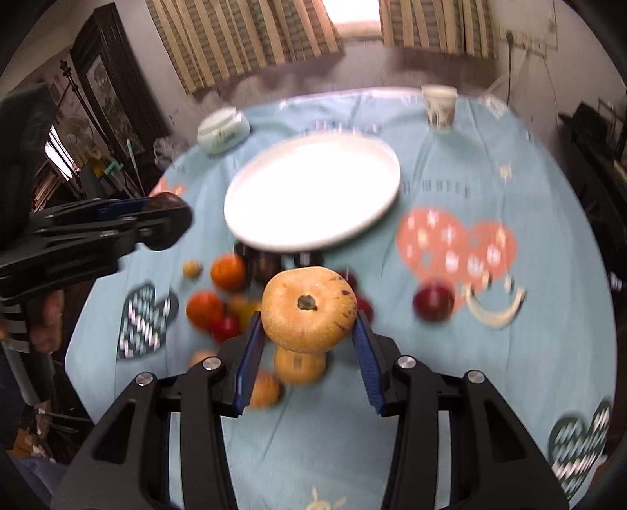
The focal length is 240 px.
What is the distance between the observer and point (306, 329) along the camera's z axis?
10.0cm

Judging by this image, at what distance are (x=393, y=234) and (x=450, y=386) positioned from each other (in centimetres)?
22.3

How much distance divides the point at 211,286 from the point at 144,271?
0.171 m

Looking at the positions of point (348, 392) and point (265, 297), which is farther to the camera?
point (348, 392)

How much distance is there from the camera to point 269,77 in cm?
94.6

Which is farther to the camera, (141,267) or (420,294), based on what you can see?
(141,267)

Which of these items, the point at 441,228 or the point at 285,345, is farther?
the point at 441,228

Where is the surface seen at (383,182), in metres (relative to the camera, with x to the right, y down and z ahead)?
(0.100, -0.100, 0.306)

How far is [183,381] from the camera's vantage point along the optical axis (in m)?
0.064

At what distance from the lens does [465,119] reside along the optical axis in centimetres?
38.1

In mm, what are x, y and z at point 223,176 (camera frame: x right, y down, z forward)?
(-178, -163, 449)

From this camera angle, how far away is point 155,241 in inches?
5.22

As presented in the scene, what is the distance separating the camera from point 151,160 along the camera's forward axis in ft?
4.298

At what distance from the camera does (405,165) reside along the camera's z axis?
13.30 inches

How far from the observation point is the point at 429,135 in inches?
14.58

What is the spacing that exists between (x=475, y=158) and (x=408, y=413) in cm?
40.7

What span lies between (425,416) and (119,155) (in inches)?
85.11

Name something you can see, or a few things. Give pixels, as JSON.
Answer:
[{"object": "striped grey-and-black sleeve", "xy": [12, 326]}]
